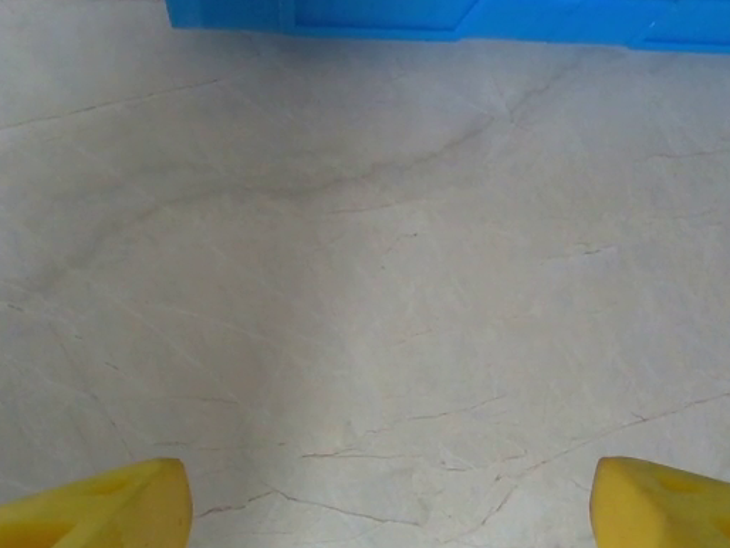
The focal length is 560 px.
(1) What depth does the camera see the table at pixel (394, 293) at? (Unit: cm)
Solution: 23.2
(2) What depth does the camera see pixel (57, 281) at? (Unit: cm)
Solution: 20.7
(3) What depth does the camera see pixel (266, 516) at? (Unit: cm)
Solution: 21.0
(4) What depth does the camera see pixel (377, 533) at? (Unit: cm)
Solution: 21.8
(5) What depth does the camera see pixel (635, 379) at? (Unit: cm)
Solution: 25.0
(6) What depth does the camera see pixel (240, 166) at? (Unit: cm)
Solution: 22.7
